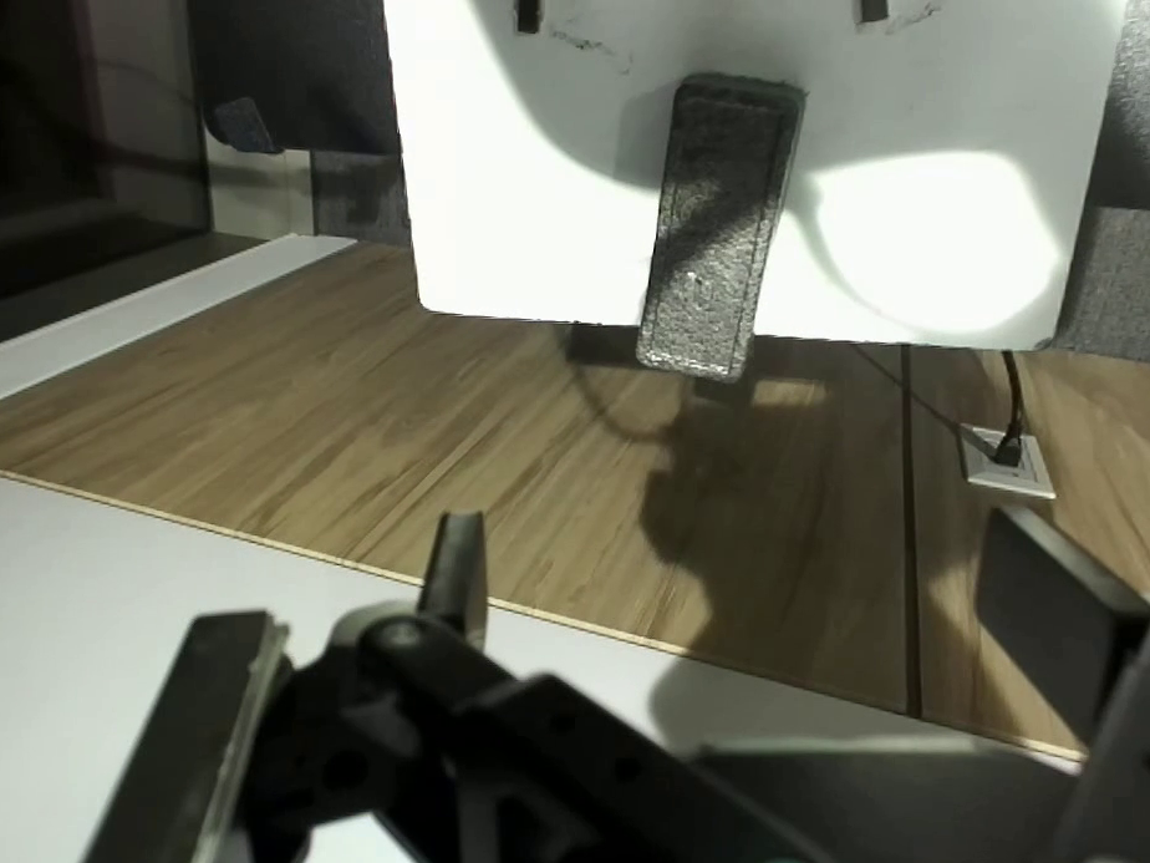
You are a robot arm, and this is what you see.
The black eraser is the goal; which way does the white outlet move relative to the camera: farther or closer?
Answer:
Closer.
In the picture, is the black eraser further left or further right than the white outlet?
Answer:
Left.
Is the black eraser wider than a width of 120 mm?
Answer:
No.
